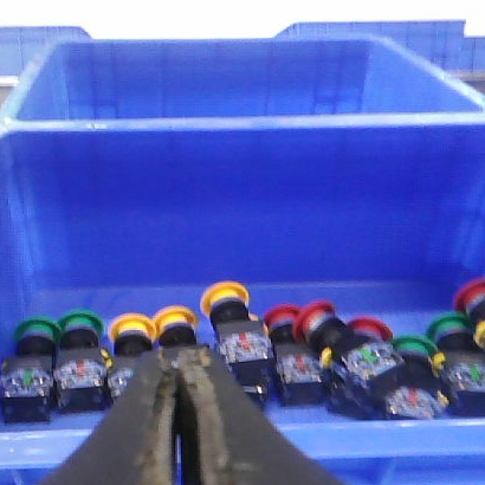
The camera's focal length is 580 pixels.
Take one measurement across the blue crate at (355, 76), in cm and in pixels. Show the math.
Actual size ≈ 42.9 cm
Edges: (20, 81), (445, 74)
Size in the image = √((445 - 20)² + (81 - 74)²) = 425 px
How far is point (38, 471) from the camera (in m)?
0.21
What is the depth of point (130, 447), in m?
0.08
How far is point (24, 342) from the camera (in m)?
0.43
